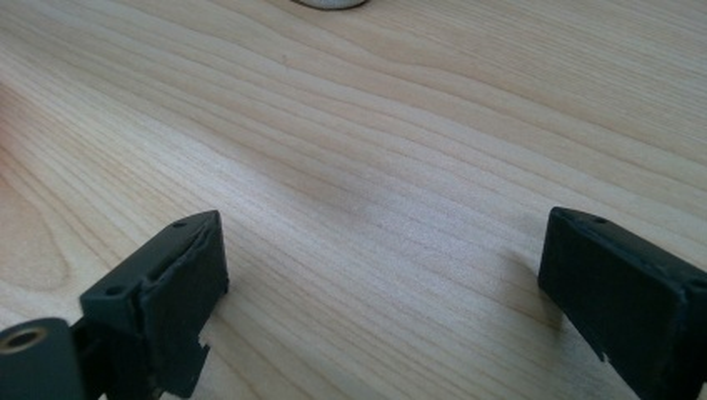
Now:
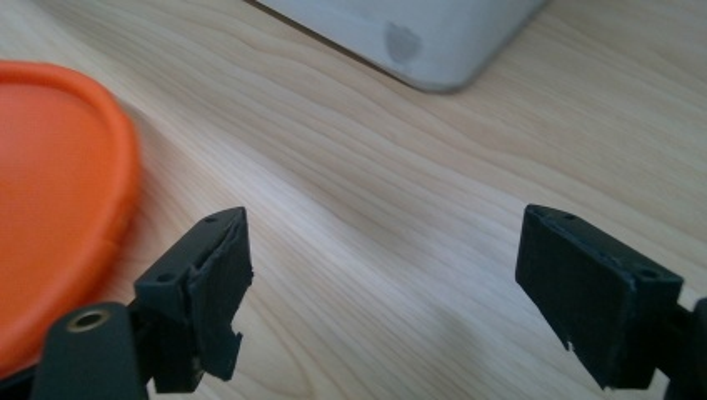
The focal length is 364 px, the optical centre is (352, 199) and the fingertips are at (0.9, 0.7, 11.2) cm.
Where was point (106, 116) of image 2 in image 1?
out of view
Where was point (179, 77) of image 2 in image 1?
[24, 14]
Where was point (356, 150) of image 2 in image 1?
[241, 77]
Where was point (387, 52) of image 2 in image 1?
out of view
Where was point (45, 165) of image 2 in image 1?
out of view
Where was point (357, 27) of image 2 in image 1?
out of view
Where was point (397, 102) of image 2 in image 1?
[290, 22]
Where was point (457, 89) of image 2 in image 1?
[359, 3]
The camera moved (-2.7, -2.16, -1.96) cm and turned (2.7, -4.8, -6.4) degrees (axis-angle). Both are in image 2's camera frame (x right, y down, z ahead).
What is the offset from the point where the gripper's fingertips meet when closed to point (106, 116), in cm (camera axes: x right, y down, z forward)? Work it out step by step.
Match in image 1: out of view, so can't triangulate
Depth ≈ 15.6 cm
Right of the camera ≈ -10.7 cm
Down from the camera ≈ -3.6 cm
Offset = (right, down, depth) − fingertips = (-10.7, -3.6, 15.6) − (0.9, 0.7, 11.2) = (-11.6, -4.3, 4.4) cm
Would closing now pinch that exact spot? no
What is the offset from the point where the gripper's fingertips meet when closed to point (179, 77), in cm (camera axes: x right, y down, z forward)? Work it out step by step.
Match in image 1: (24, 14)
Lens distortion: small
Corrected for the turn = (24, 14) rotated by (-2.7, 4.8, 6.4) degrees = (101, 16)
Disparity in x = 101 − 179 = -78 px
Pixels from centre = 101 − 352 = -251 px
Depth = (focal length × move right − pixels from centre × move ahead) / disparity = (364 × (-2.7) − (-251) × (-1.96)) / (-78) = (-982.8 − 491.96) / (-78) = -1474.76 / (-78) = 18.9 cm
Right of the camera = (x − centre x) × depth / focal length = (179 − 352) × 18.9 / 364 = -9.0 cm
Down from the camera = (y − centre y) × depth / focal length = (77 − 199) × 18.9 / 364 = -6.3 cm
Offset = (right, down, depth) − fingertips = (-9.0, -6.3, 18.9) − (0.9, 0.7, 11.2) = (-9.9, -7.0, 7.7) cm
Would closing now pinch that exact spot? no
